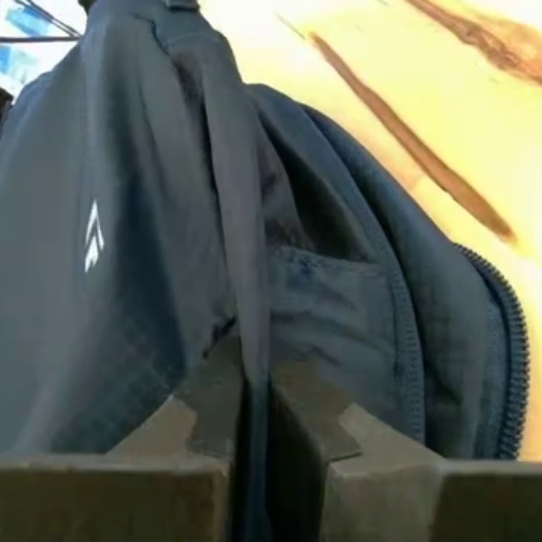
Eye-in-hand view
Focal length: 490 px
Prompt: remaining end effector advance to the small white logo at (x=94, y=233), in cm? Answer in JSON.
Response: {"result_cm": 2.8}

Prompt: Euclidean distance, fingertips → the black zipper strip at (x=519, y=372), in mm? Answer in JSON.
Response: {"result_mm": 62}

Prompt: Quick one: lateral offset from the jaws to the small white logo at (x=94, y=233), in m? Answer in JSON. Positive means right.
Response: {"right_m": -0.038}

